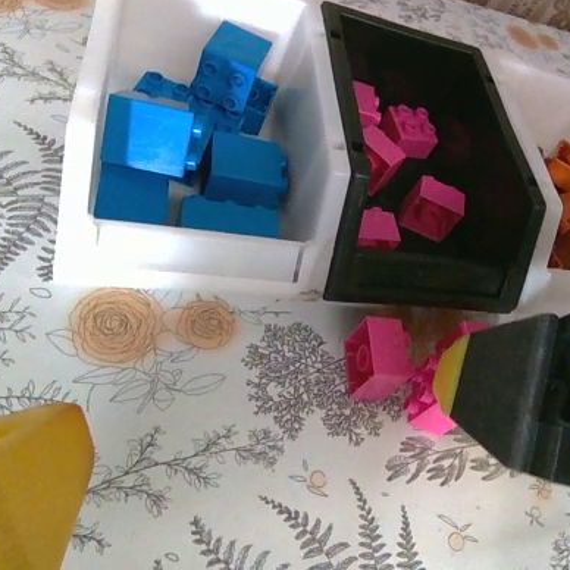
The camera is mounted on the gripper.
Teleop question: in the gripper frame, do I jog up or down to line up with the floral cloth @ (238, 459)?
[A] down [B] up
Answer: A
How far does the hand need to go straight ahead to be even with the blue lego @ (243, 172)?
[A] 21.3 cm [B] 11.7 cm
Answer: A
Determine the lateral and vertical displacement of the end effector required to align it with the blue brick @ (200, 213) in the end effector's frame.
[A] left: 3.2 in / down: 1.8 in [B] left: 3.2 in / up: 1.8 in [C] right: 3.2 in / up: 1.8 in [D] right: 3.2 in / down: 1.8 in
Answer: A
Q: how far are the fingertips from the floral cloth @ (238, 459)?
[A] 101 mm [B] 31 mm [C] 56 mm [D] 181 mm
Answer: D
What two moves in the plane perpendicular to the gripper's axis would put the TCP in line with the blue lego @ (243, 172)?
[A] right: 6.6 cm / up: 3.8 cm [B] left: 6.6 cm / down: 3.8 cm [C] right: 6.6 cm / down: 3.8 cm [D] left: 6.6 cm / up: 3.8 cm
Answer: B
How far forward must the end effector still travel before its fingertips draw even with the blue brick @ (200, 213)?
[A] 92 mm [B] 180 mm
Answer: B
